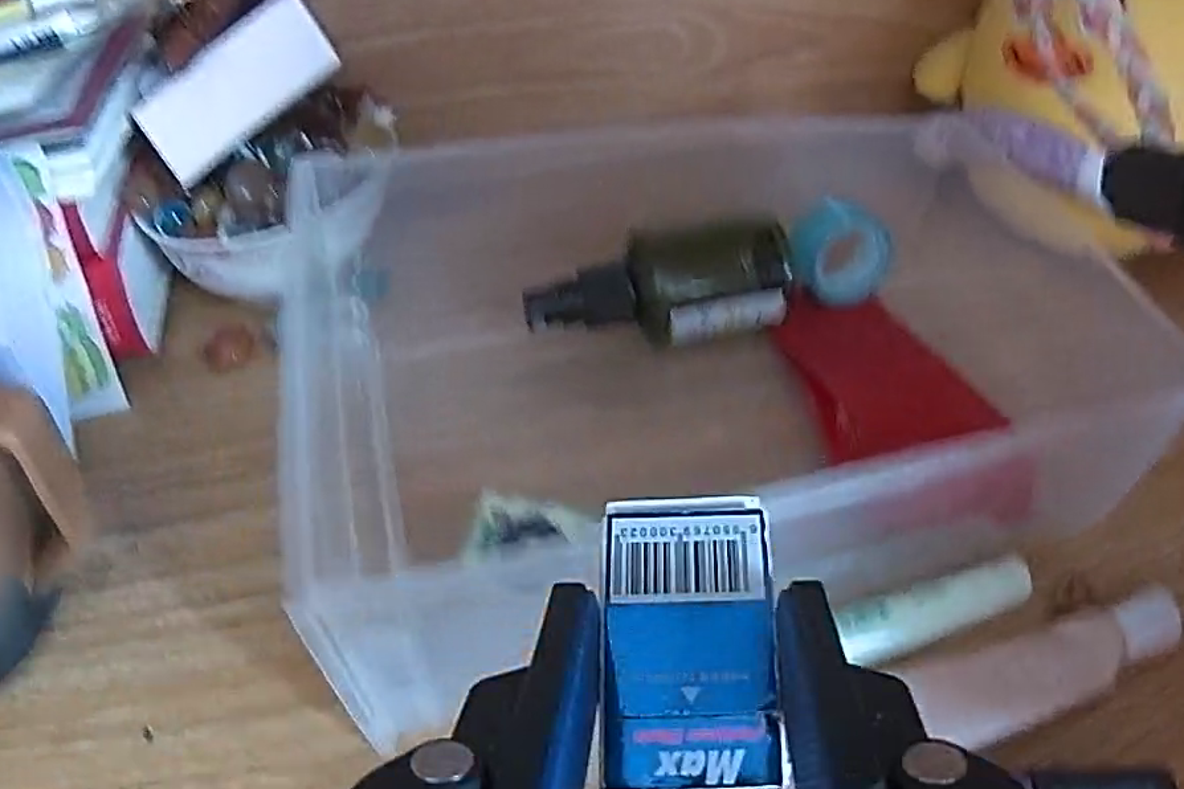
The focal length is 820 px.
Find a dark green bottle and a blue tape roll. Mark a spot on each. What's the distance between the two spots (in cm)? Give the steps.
Dark green bottle: pixel (688, 286), depth ≈ 27.7 cm
Blue tape roll: pixel (841, 250), depth ≈ 31.6 cm
Gap across the image ≈ 6.4 cm
Depth gap = 31.6 − 27.7 = 3.9 cm
Total distance = √(gap across the image² + depth gap²) = √(6.4² + 3.9²) = 7.5 cm
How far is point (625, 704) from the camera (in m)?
0.117
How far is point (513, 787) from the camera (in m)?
0.078
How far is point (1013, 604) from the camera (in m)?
0.235
